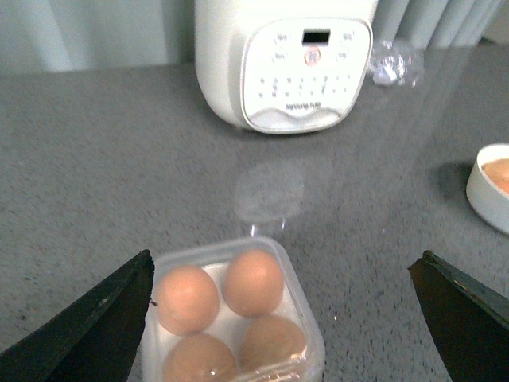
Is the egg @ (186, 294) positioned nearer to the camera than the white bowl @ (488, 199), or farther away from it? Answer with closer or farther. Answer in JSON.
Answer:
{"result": "closer"}
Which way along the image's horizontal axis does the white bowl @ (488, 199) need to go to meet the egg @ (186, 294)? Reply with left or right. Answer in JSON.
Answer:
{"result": "left"}
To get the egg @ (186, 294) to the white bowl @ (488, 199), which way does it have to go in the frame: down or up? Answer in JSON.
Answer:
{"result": "up"}
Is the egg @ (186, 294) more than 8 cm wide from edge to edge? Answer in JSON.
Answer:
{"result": false}
